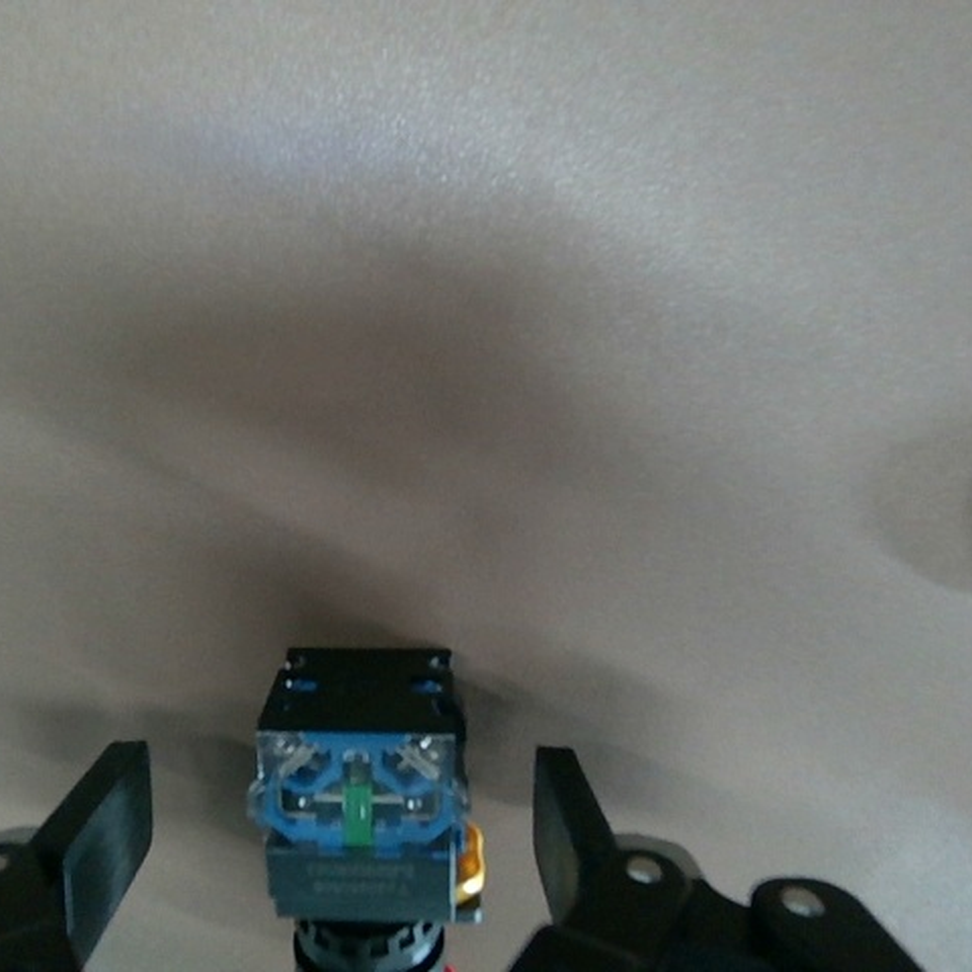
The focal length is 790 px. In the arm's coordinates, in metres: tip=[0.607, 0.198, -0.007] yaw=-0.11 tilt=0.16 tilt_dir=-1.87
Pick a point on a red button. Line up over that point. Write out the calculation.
Red button: at (355, 800)
Going straight down, the gripper lands at: (348, 774)
Gap right in the picture ≈ 0.004 m
Gap up in the picture ≈ 0.017 m (measured in the arm's xy plane; from this camera angle, the point appears below the landing spot)
Picture right, in the arm's axes = (cos(yaw), sin(yaw)) = (cos(-0.11), sin(-0.11)) = (0.994, -0.110)
Picture up, in the arm's axes = (-sin(yaw), cos(yaw)) = (0.110, 0.994)
Move = gap right × picture right + gap up × picture up = 0.004 × (0.994, -0.110) + 0.017 × (0.110, 0.994) = (0.006, 0.016) m
Goal = tip + move = (0.607, 0.198) + (0.006, 0.016) = (0.613, 0.214) m
Length of the move = √(0.006² + 0.016²) = 0.017 m
Lined up to begin with (within 0.02 m)? 0.017 < 0.02, so yes
